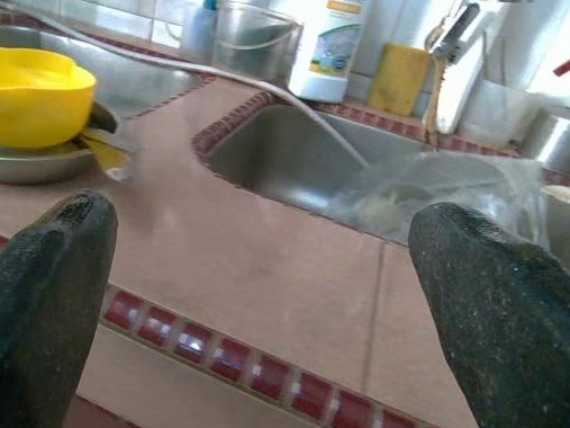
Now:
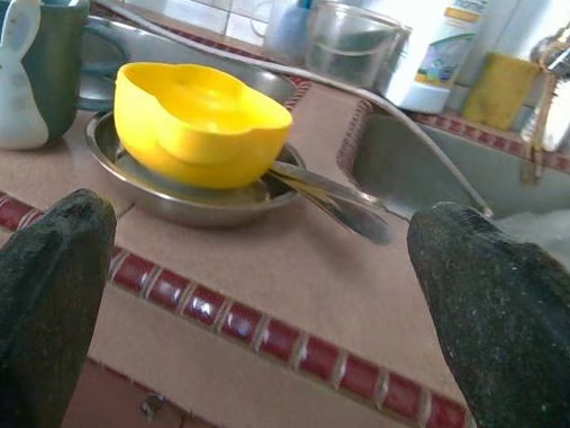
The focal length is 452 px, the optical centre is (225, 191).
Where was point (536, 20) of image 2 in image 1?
[424, 12]
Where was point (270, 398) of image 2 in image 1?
hidden
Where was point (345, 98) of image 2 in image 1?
[244, 90]
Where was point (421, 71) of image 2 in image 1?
[314, 61]
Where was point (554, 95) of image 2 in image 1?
[443, 79]
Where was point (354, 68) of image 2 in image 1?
[256, 62]
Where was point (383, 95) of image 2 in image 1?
[287, 86]
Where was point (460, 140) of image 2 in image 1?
[360, 126]
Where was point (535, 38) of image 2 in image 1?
[426, 28]
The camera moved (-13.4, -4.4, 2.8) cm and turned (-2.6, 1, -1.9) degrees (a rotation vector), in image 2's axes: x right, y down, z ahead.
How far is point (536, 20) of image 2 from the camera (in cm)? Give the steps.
In image 1: (424, 12)
Lens distortion: small
With the camera's turn undone = (424, 12) rotated by (2.6, -1, 1.9) degrees = (425, -4)
Parallax in x = 425 - 536 = -111 px
Pixels from centre = 425 - 225 = 200 px
Depth = (focal length × move right - pixels from centre × move ahead) / parallax = (452 × (-13.4) - 200 × 2.8) / (-111) = (-6056.8 - 560) / (-111) = -6616.8 / (-111) = 59.6 cm
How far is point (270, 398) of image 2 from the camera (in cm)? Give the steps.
In image 1: hidden, so can't triangulate
Estimated depth ≈ 21.3 cm
